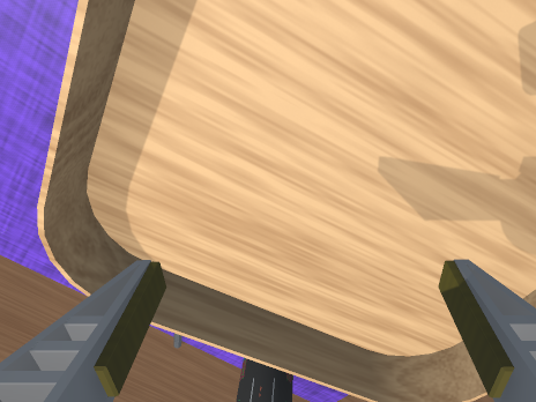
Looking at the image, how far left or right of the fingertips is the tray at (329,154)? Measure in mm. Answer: right 17
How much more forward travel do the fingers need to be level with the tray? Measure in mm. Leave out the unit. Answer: 120
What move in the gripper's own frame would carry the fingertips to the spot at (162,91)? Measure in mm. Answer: left 74, then up 13, then forward 121
